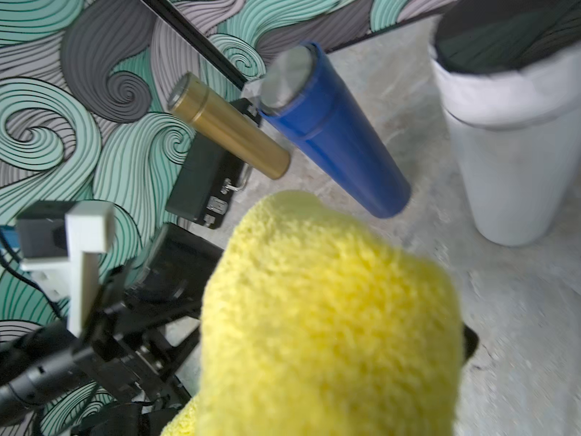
Q: How far does the camera sit from pixel column 144, row 161? Tell me briefly.
A: The camera is 662 millimeters from pixel column 144, row 161.
Q: Which one is more distant from the lens: pixel column 41, row 168 or pixel column 497, row 392? Tell me briefly.
A: It would be pixel column 41, row 168.
Q: How far into the scene is pixel column 448, row 158, counting from the camera? Tell me briefly.
A: Depth: 304 millimeters.
Q: how far apart pixel column 128, row 329 and pixel column 448, row 158
Tell me briefly.
A: It's about 376 millimeters.
Q: How far does the camera sit from pixel column 25, row 84? Tell me briefly.
A: The camera is 505 millimeters from pixel column 25, row 84.
Q: Does pixel column 128, row 329 or pixel column 228, row 126 sit farther from the camera? Tell me briefly.
A: pixel column 228, row 126
Q: Find the distance between pixel column 228, row 126 and pixel column 25, row 84. Tell me briefly.
A: About 434 millimeters.
